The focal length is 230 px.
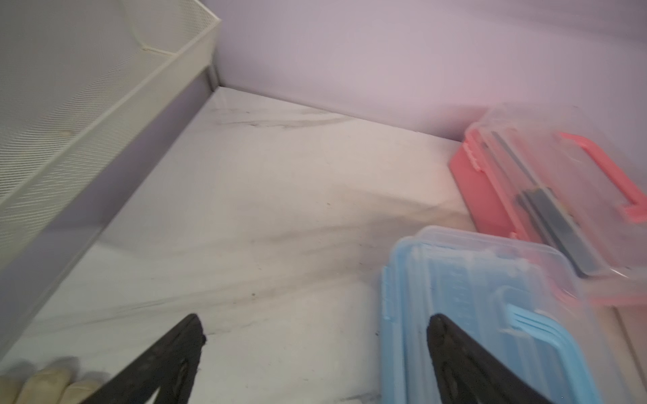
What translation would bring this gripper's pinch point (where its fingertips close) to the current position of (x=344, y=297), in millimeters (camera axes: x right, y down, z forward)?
(33, 71, 203)

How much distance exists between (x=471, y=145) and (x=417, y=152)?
108 mm

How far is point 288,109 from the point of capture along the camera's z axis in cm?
50.2

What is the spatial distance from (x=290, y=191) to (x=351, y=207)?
10.5cm

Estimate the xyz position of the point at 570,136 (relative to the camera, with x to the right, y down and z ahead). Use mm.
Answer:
(376, -87, 338)

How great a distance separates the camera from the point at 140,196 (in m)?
0.351

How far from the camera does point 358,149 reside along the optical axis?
0.454 m

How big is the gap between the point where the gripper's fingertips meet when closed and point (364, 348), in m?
0.216

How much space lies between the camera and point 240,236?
13.02 inches

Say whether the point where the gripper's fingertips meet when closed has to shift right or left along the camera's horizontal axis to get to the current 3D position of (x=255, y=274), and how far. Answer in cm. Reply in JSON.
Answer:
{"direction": "left", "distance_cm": 8.6}

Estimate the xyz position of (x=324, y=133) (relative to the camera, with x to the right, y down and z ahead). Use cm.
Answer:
(1.0, -12.6, 47.1)

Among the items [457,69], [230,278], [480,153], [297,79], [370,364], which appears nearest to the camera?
[370,364]

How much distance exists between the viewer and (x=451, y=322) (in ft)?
0.283

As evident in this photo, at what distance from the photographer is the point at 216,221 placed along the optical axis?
1.117ft

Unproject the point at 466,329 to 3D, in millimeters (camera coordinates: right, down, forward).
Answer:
(145, 121, 224)

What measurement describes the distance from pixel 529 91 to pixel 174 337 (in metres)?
0.568

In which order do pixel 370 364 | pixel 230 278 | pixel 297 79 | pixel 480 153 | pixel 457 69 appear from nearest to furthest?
pixel 370 364 → pixel 230 278 → pixel 480 153 → pixel 457 69 → pixel 297 79

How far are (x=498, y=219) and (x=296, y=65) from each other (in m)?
0.453

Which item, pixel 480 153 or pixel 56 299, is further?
pixel 480 153

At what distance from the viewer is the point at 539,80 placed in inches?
14.91

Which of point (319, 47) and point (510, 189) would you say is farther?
point (319, 47)

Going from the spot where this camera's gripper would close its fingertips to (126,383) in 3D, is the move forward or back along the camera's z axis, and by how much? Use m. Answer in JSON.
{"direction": "back", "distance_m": 0.034}

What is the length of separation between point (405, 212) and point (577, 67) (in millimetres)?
339

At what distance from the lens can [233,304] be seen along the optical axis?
283mm

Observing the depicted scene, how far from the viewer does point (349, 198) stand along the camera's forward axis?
38.5 centimetres

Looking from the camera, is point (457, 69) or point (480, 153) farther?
point (457, 69)

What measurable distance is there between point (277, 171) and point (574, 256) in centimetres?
39.8
